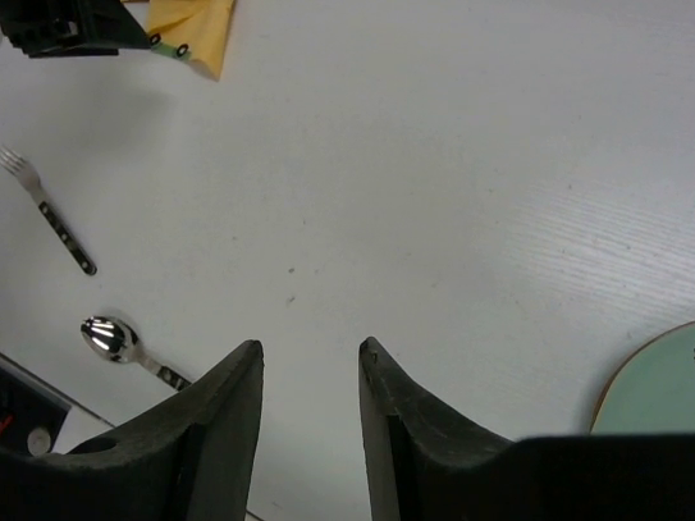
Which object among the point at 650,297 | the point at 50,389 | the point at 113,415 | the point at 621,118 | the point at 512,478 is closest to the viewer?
the point at 512,478

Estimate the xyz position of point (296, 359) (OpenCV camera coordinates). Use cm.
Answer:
(-4.5, 8.6, 43.6)

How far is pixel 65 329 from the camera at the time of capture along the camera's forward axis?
51.9cm

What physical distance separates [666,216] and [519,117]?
13.5 centimetres

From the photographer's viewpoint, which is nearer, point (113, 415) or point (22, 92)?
point (113, 415)

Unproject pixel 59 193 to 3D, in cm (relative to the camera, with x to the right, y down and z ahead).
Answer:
(-32.7, -7.6, 56.2)

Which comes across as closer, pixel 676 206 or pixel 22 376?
pixel 676 206

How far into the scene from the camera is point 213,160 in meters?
0.51

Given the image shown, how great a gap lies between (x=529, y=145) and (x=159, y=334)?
375mm

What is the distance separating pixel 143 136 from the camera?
0.54 m

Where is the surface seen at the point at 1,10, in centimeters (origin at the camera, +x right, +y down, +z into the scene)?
(-25.4, -18.4, 36.7)

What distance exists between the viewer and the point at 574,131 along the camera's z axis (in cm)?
41.0

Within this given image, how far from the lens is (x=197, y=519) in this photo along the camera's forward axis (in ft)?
0.23

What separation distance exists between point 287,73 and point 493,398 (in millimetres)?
356

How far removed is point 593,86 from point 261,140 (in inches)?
11.48

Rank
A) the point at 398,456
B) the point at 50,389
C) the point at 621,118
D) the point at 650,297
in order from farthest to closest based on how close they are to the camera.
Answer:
the point at 50,389 > the point at 621,118 > the point at 650,297 > the point at 398,456

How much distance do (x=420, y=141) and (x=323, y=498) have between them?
1.023ft

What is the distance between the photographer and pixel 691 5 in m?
0.41

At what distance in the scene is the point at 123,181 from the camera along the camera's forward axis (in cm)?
53.7

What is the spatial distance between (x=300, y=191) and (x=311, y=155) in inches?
1.40

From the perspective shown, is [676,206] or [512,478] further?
[676,206]

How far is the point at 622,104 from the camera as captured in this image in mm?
405

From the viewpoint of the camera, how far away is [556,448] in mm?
33
